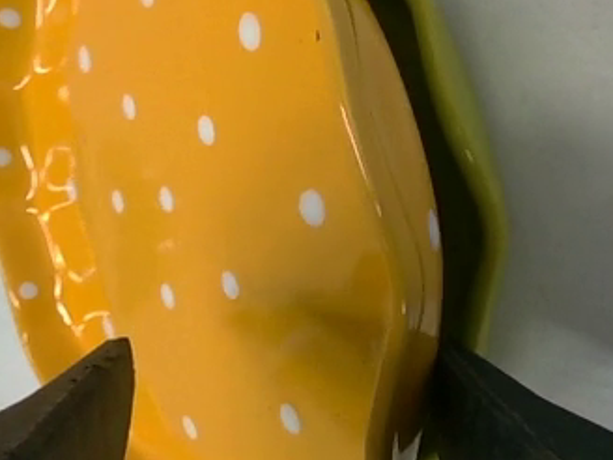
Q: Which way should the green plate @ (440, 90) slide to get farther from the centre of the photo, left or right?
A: right
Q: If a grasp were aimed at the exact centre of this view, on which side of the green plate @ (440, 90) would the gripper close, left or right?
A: left
